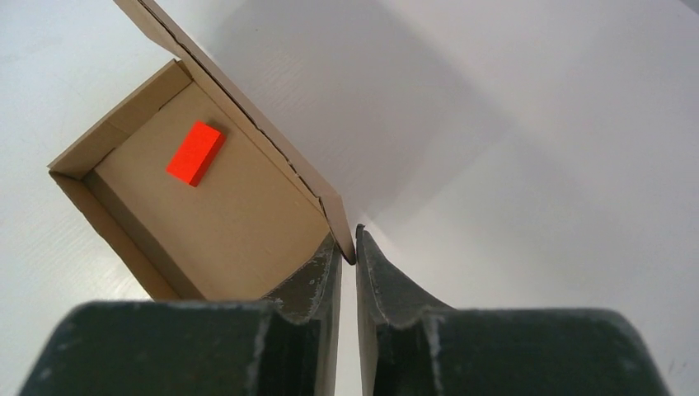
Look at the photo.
Q1. Give the distance from the end effector fingertips to the red block. In meters, please. Round it.
A1. Estimated at 0.20 metres.

Q2. How far should you strafe to line up with the box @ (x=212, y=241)? In meters, please. Round it.
A2. Estimate: 0.11 metres left.

Q3. How far past the fingertips, in the pointing direction, is the box? In meters, please. Round it.
A3. Roughly 0.08 metres.

